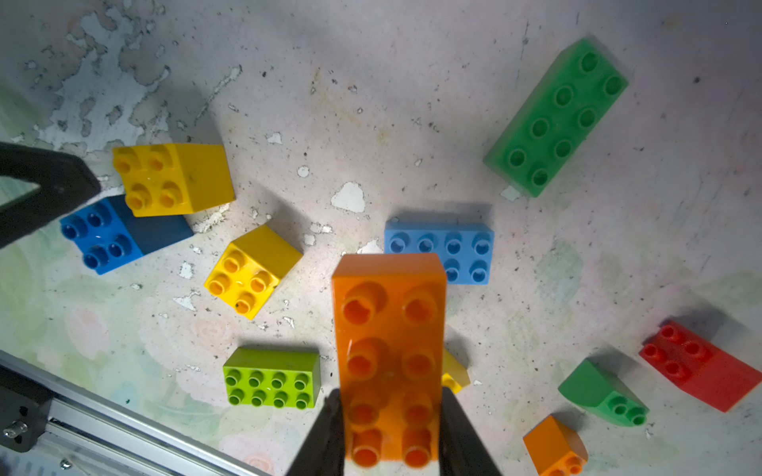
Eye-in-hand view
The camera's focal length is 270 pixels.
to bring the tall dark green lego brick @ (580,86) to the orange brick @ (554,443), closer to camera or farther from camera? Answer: Farther
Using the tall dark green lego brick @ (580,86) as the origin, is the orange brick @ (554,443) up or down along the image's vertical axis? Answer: Down
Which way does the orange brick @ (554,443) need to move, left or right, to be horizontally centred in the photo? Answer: Left
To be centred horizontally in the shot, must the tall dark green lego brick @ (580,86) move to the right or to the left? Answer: Left
